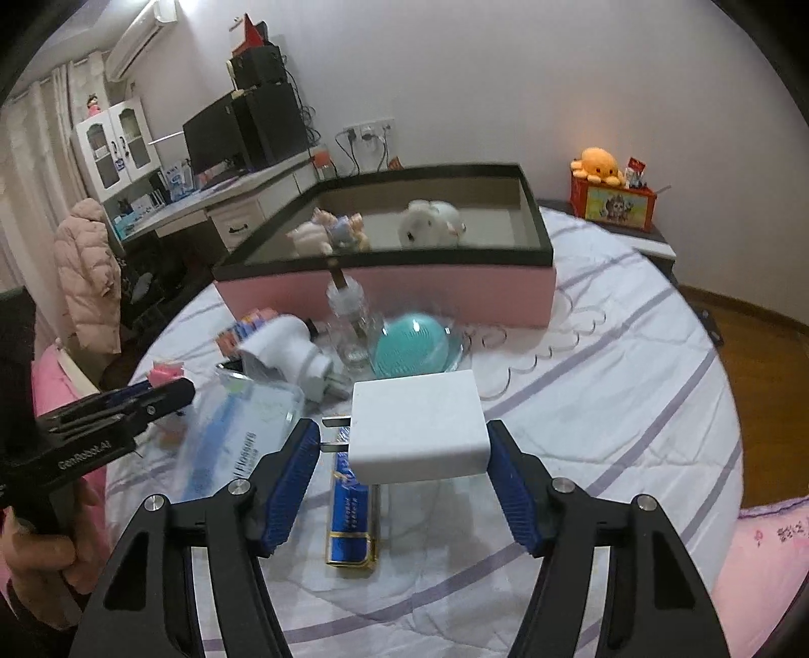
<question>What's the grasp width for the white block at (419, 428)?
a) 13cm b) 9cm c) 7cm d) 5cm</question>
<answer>d</answer>
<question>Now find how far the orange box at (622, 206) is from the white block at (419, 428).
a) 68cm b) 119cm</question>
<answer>b</answer>
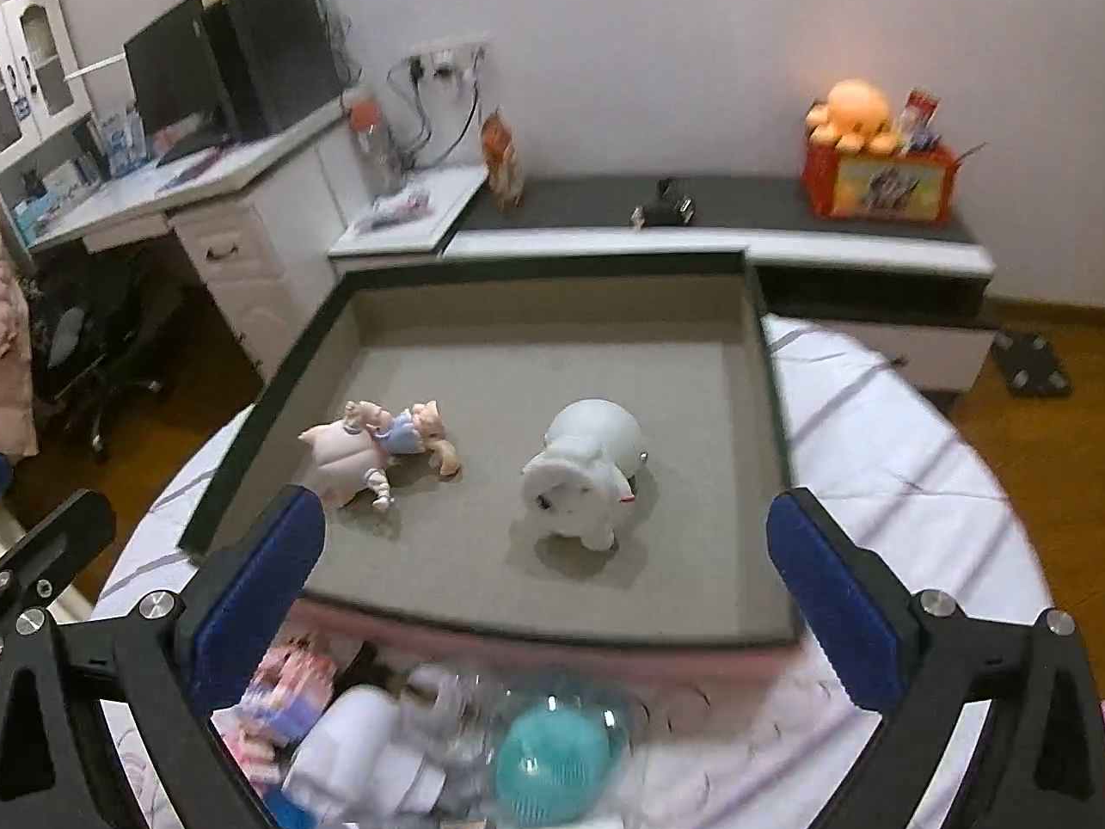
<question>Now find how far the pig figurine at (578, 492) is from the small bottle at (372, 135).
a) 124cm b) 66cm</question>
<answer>a</answer>
